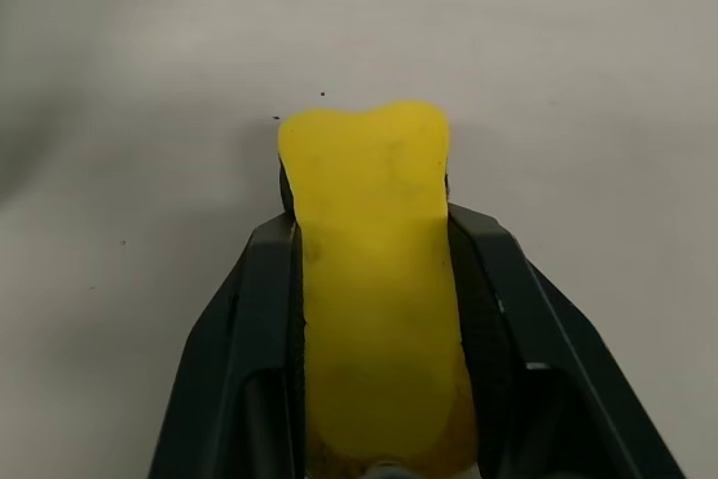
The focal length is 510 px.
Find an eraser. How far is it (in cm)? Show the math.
Position in the image: (365, 175)
Opposite edges: (362, 111), (393, 463)
Span in pixels = √((393 − 362)² + (463 − 111)²) = 353 px
Actual span ≈ 6.2 cm
Distance = focal length × actual span / span in pixels = 510 × 6.2 / 353 = 9.0 cm
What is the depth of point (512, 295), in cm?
6.8
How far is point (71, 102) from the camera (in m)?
0.12
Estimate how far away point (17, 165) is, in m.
0.11
